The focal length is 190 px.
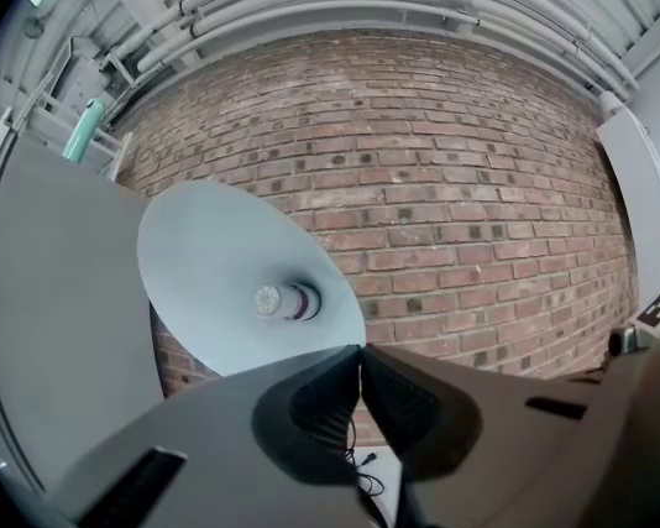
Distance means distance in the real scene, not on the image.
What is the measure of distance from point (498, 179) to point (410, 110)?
14.36 inches

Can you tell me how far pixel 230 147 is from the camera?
0.56m

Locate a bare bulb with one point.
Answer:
(270,303)

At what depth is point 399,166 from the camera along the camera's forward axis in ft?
1.51

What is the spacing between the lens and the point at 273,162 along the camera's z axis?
20.47 inches

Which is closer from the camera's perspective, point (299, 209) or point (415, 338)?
point (415, 338)

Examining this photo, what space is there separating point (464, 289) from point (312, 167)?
1.750ft

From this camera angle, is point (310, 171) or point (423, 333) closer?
point (423, 333)

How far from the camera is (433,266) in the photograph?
42.4 centimetres

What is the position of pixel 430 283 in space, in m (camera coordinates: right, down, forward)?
(0.248, 0.051, 0.419)

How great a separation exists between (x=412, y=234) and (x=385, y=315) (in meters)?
0.22

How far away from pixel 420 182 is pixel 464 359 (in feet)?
1.63

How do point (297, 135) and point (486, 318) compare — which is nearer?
point (486, 318)

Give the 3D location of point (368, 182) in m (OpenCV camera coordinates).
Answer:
(0.101, -0.221, 0.467)

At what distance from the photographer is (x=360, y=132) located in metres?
0.49

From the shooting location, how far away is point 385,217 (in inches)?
17.82

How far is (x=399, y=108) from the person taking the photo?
476 millimetres

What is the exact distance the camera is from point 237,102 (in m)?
0.58
